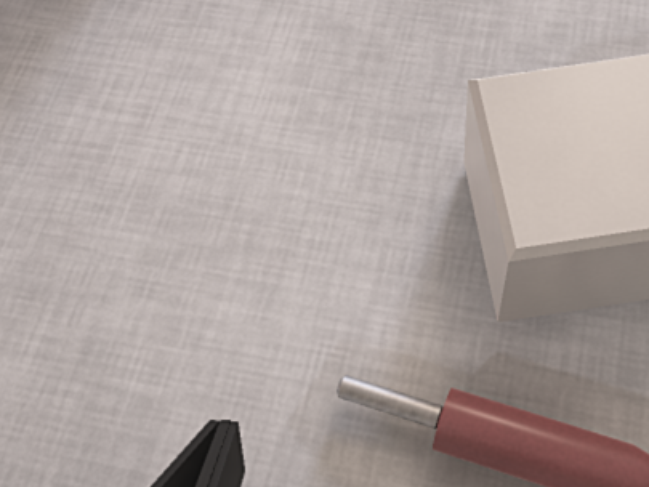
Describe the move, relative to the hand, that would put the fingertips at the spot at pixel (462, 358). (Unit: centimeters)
left 0.4 cm, then up 0.1 cm, then forward 2.3 cm
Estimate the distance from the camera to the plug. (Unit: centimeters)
12.0 cm
